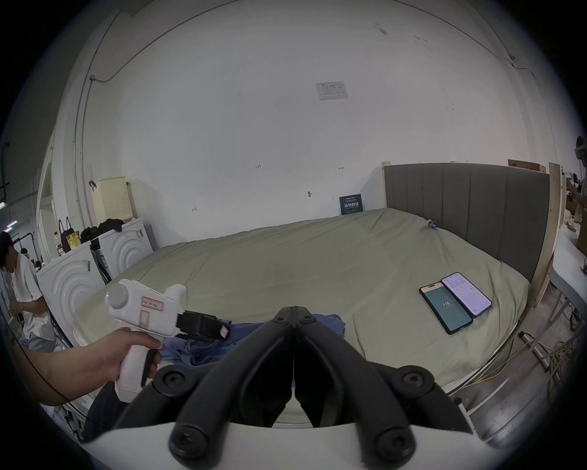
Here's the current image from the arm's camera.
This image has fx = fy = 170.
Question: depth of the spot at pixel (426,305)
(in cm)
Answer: About 31.5 centimetres

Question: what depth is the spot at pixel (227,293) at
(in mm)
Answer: About 527 millimetres

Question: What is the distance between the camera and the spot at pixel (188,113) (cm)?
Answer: About 106.8 centimetres

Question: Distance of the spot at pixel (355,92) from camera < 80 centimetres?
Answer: Nope

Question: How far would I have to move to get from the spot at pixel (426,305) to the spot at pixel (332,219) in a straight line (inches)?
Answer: About 34.6 inches

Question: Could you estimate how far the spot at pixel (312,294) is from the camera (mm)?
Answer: About 464 millimetres

